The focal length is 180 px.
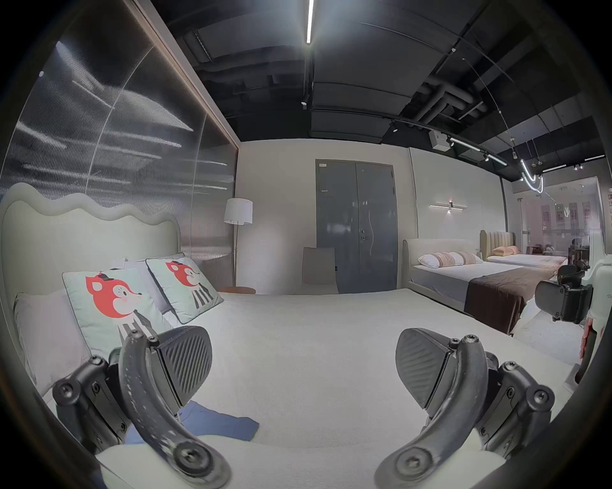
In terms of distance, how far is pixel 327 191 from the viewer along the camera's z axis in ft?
9.664

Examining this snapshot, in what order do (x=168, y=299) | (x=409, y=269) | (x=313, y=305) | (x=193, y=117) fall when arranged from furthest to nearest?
(x=409, y=269), (x=193, y=117), (x=313, y=305), (x=168, y=299)

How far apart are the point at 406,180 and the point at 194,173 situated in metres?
3.400

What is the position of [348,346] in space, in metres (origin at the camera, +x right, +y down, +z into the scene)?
(0.162, 0.397, 0.620)

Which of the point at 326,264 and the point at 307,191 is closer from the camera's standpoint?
the point at 326,264

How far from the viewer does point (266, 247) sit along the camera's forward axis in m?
2.890

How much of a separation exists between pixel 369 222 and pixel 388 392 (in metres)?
2.860

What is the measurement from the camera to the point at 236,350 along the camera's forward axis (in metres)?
0.580

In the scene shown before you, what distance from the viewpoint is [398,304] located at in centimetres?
104.1

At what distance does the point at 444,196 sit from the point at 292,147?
3165 mm

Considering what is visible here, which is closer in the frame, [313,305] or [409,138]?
[313,305]

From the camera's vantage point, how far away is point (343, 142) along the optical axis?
2931 millimetres

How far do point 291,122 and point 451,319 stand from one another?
142.67 inches

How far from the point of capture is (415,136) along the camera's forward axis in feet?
9.711

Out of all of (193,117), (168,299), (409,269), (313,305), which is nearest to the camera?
(168,299)

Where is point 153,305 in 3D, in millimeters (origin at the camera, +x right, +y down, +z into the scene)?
(-635, 255, 547)

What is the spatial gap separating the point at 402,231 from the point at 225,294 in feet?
9.728

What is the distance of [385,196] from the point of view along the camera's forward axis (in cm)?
295.8

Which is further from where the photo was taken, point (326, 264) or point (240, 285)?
point (240, 285)

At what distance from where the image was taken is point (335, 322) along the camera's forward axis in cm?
84.5

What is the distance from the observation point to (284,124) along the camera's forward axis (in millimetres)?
2900

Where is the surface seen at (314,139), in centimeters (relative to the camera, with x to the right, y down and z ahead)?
(15.0, -190.1, 292.2)

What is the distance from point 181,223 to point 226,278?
48.62 inches
